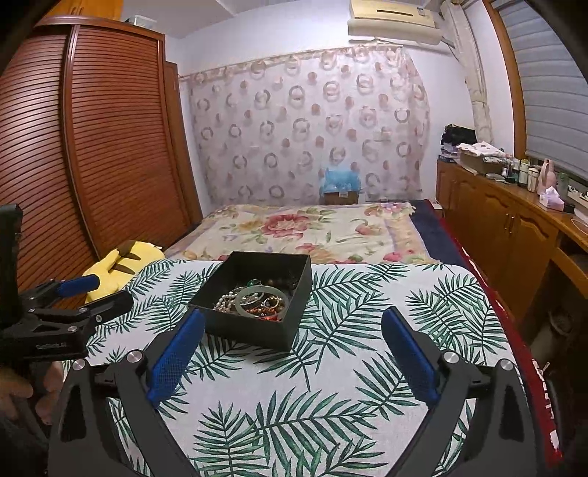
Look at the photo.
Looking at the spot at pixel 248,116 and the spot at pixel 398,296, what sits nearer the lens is the spot at pixel 398,296.
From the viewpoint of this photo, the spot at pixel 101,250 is 72.0 cm away.
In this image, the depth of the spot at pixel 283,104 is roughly 178.3 cm.
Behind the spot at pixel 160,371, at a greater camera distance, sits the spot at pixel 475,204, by 115.6 cm.
